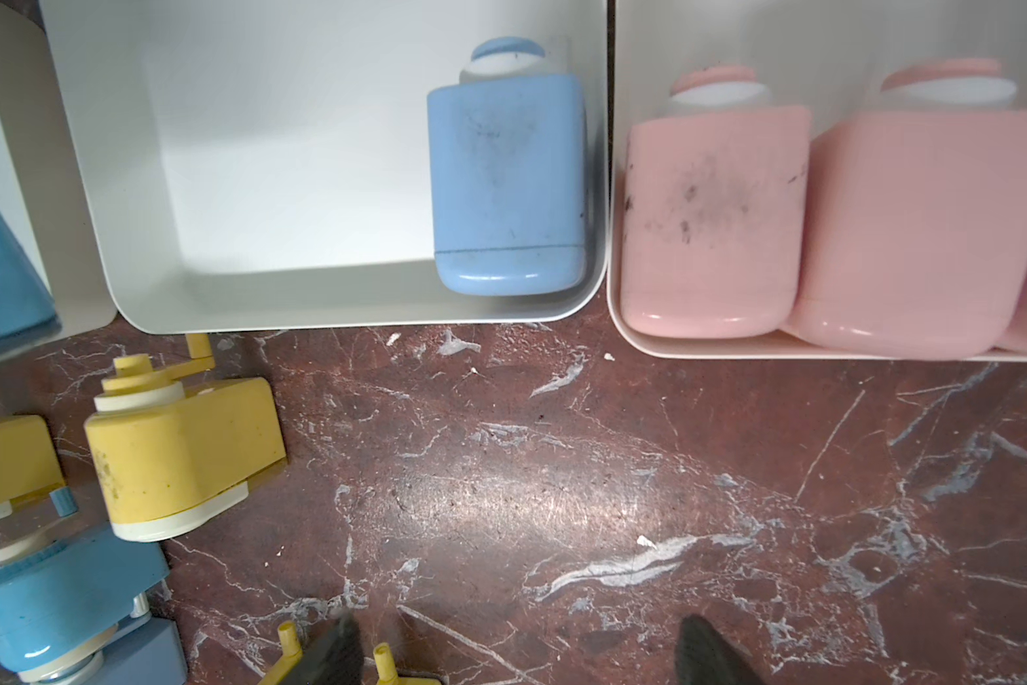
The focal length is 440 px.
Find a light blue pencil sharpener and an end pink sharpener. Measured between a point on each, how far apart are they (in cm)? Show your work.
Light blue pencil sharpener: at (507, 121), depth ≈ 14.2 cm
End pink sharpener: at (716, 159), depth ≈ 13.2 cm
Offset in the image plane ≈ 6.5 cm
Depth offset = 14.2 − 13.2 = 1.0 cm
Distance = √(offset in the image plane² + depth offset²) = √(6.5² + 1.0²) = 6.6 cm
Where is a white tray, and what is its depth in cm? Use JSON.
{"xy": [249, 113], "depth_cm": 24.3}
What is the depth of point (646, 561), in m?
0.253
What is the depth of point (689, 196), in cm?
13.6
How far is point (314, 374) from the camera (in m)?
0.275
